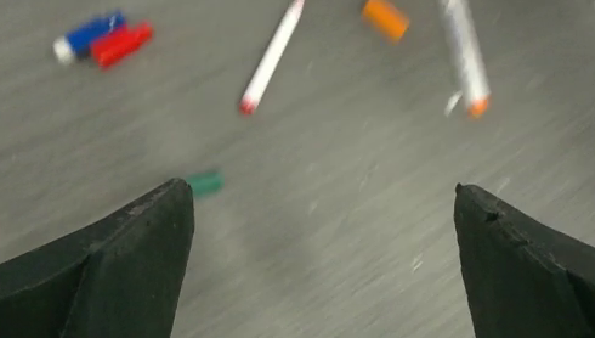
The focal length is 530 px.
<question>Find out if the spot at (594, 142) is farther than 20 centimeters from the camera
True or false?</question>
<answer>True</answer>
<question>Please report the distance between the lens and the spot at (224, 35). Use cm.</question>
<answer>Approx. 31.3 centimeters</answer>
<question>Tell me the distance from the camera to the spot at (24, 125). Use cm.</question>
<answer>Approx. 28.7 centimeters</answer>
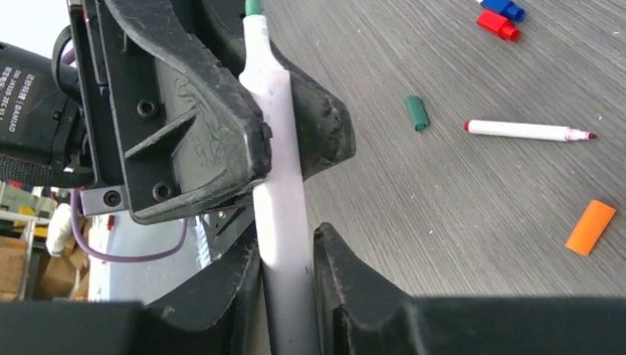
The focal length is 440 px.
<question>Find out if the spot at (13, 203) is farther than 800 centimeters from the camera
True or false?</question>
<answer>False</answer>
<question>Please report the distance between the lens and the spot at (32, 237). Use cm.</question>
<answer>Approx. 403.5 centimeters</answer>
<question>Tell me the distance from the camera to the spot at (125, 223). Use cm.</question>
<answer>Approx. 87.2 centimeters</answer>
